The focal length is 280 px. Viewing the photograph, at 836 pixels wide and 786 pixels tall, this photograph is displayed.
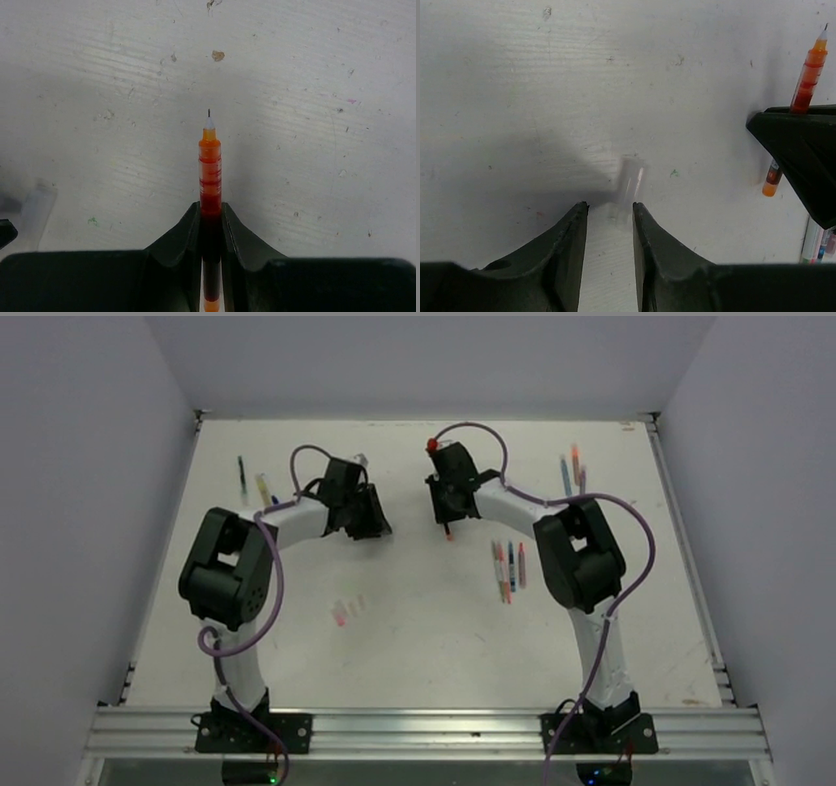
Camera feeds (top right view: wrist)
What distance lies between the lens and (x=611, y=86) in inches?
5.54

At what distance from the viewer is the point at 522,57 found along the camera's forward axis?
0.387 ft

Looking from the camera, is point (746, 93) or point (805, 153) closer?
point (805, 153)

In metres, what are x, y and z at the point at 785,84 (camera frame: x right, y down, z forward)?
(0.117, -0.053, 0.206)

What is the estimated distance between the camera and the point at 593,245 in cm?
16.3

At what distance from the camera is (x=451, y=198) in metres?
0.12

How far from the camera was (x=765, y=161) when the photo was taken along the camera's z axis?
220 millimetres

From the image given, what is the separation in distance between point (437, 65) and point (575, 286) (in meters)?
0.10

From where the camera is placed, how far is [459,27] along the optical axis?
0.10 m

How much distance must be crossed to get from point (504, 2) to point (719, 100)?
5.11 inches

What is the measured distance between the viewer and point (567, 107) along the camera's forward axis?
0.437 feet

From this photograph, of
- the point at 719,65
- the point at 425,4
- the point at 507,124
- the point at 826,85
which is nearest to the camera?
the point at 425,4

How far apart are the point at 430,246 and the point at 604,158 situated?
0.09 meters

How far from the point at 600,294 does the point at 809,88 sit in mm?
178

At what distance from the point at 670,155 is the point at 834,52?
17.1cm

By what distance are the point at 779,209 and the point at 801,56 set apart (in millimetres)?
132

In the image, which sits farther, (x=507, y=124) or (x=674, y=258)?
(x=507, y=124)

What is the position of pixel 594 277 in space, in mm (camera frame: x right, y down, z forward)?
(-21, 75, 169)

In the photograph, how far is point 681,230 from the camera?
0.20 metres

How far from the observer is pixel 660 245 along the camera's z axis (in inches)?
3.45

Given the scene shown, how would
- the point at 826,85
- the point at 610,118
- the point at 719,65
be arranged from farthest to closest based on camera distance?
the point at 826,85 → the point at 719,65 → the point at 610,118

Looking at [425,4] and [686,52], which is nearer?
[425,4]

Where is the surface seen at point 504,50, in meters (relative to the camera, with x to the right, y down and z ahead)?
(-0.051, -0.044, 0.114)
